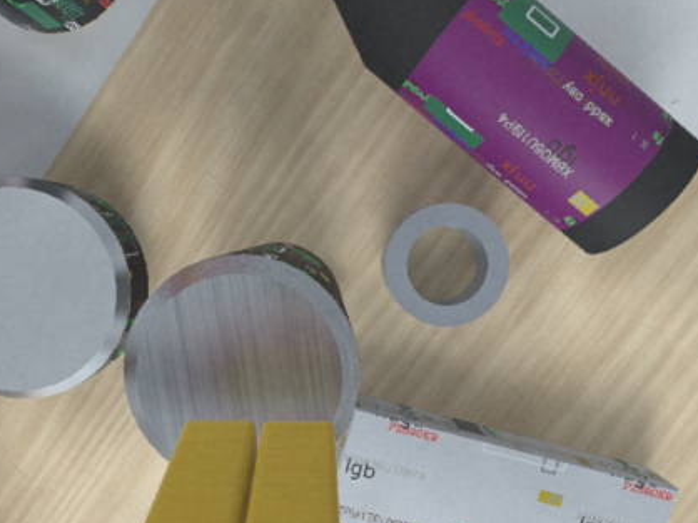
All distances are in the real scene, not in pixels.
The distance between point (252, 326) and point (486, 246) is 6 inches.
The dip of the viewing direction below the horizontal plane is 86°.
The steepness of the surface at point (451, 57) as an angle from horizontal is 29°.
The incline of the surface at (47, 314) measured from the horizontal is 0°.
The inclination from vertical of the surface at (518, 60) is 88°.
